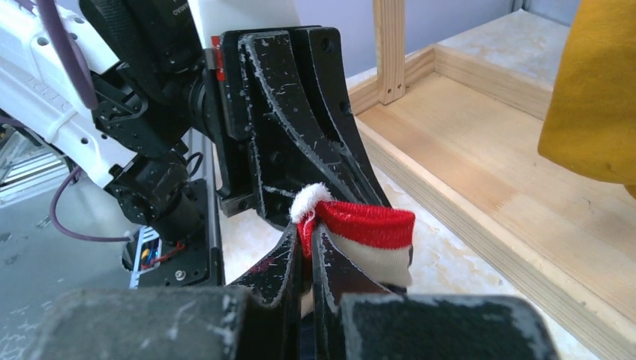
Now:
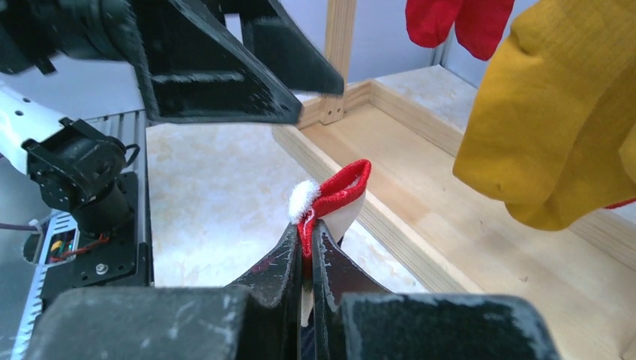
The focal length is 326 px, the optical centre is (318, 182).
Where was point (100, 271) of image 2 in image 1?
[179, 277]
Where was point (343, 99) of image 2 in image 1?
[403, 73]
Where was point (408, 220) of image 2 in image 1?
[488, 207]
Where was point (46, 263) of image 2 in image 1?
[139, 270]
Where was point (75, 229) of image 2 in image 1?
[158, 237]
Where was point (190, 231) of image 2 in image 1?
[256, 233]
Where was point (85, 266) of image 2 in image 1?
[167, 273]
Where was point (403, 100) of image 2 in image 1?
[474, 62]
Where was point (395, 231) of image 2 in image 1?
[471, 223]
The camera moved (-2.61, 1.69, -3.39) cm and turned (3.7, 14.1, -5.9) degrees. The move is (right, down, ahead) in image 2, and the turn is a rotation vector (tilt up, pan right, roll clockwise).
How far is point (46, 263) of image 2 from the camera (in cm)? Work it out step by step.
Same point in image 1: (139, 270)
Lens distortion: small
Corrected for the turn = (139, 270) rotated by (-3.7, -14.1, 5.9) degrees = (-2, 286)
Disparity in x = -2 - 46 = -48 px
Pixels from centre = -2 - 318 = -320 px
Depth = (focal length × move right - pixels from centre × move ahead) / disparity = (326 × (-2.61) - (-320) × (-3.39)) / (-48) = (-850.86 - 1084.8) / (-48) = -1935.66 / (-48) = 40.3 cm
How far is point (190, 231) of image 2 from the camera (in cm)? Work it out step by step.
Same point in image 1: (256, 233)
Lens distortion: small
Corrected for the turn = (256, 233) rotated by (-3.7, -14.1, 5.9) degrees = (159, 248)
Disparity in x = 159 - 190 = -31 px
Pixels from centre = 159 - 318 = -159 px
Depth = (focal length × move right - pixels from centre × move ahead) / disparity = (326 × (-2.61) - (-159) × (-3.39)) / (-31) = (-850.86 - 539.01) / (-31) = -1389.87 / (-31) = 44.8 cm
